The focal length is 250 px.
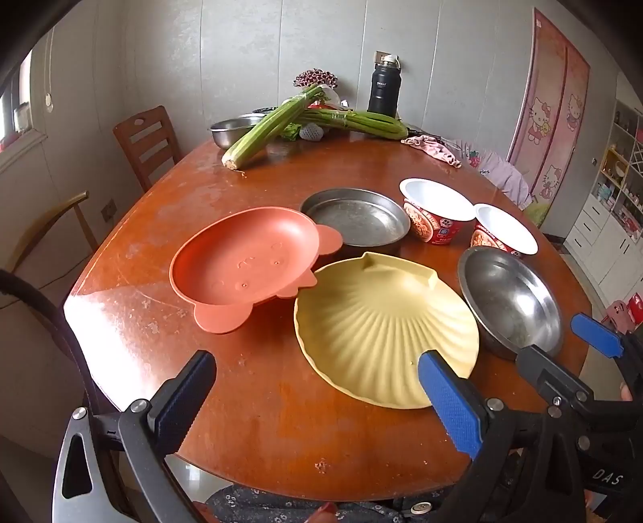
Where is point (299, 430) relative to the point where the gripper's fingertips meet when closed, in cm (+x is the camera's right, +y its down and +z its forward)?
(-1.3, 6.7, 1.6)

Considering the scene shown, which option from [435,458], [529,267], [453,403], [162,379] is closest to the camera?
[453,403]

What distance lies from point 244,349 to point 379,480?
143mm

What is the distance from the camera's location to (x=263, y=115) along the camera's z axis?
0.588 m

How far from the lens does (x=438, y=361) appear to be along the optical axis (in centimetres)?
9.5

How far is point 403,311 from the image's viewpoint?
21.5 centimetres

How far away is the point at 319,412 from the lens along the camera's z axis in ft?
0.512

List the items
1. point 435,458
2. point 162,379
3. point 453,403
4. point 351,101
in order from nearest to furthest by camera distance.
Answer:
point 453,403
point 435,458
point 162,379
point 351,101

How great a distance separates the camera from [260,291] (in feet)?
0.726

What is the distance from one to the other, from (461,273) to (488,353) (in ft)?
0.270

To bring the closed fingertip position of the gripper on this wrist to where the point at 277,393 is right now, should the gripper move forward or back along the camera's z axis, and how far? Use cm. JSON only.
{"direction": "forward", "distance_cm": 3.4}

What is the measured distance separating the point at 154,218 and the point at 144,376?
0.266 m

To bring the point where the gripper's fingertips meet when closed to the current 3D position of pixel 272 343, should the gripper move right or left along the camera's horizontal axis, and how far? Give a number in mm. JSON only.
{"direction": "left", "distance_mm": 37}

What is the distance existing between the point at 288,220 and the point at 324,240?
0.062m

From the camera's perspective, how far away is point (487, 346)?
0.179m

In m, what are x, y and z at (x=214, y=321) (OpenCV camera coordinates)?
(-0.077, 0.030, 0.169)

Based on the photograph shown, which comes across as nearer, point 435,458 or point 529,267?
point 435,458

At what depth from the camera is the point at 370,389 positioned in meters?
0.159

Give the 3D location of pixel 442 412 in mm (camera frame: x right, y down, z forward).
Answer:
(50, 53, 81)

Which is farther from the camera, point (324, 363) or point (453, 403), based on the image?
point (324, 363)

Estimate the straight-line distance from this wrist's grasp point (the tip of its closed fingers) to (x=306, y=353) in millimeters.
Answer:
32

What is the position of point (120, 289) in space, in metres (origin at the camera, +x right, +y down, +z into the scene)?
(-0.231, 0.010, 0.219)

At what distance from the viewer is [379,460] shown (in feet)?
0.431

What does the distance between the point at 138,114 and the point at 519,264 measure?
1419 mm

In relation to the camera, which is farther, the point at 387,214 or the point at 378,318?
the point at 387,214

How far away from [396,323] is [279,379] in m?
0.108

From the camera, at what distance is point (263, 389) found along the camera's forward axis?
0.166 meters
